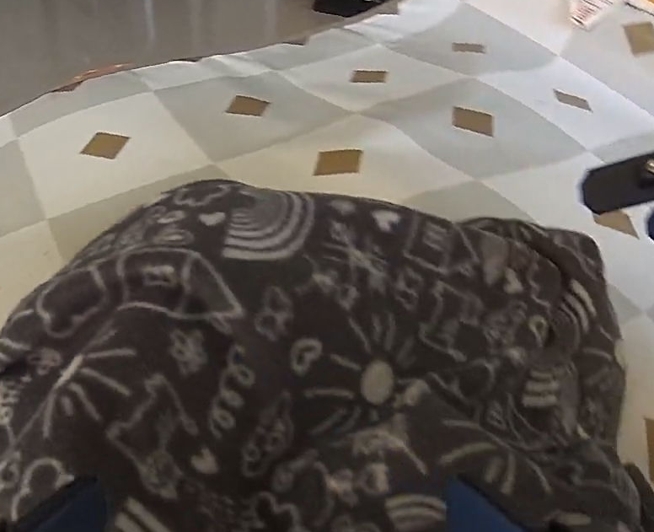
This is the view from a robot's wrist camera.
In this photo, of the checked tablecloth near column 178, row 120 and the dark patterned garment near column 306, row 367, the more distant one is the checked tablecloth.
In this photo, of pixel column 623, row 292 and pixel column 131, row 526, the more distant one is pixel column 623, row 292.
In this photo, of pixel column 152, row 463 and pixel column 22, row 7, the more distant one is pixel column 22, row 7.
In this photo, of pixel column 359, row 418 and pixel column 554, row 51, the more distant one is pixel column 554, row 51.
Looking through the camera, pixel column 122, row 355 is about 20.4 centimeters away.
